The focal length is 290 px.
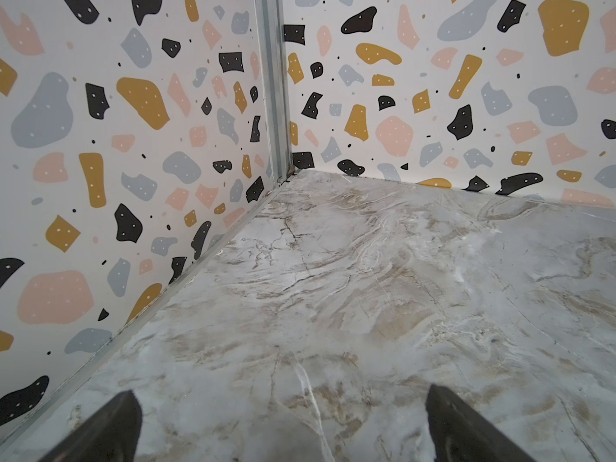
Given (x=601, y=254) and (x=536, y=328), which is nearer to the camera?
(x=536, y=328)

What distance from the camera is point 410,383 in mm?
216

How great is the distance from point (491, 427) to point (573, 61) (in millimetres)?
461

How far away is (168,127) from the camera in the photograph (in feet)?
1.116

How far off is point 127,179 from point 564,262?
462mm

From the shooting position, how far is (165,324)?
0.859 feet

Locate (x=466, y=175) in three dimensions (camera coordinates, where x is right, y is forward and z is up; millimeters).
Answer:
(243, 478, 80)

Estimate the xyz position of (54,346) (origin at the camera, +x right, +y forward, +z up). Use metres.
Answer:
(-0.242, 0.254, -0.102)

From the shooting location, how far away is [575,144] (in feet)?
1.354

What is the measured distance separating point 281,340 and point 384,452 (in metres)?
0.105

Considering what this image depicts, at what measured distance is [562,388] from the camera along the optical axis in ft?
0.699

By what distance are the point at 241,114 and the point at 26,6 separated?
10.63 inches

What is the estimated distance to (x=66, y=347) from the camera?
10.38 inches

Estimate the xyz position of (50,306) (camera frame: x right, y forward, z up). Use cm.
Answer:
(-23.8, 24.7, -6.5)

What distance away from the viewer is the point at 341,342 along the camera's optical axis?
24.4 centimetres

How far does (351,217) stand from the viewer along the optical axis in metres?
0.400

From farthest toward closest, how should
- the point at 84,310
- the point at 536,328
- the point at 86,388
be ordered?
the point at 84,310 → the point at 536,328 → the point at 86,388

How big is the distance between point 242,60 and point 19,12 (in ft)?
0.897

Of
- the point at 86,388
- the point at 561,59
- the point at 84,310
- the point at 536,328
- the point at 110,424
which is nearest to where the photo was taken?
the point at 110,424

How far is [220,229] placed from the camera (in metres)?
0.453

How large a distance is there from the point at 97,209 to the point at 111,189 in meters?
0.023

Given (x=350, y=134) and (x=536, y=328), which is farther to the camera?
(x=350, y=134)

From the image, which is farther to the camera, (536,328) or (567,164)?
(567,164)
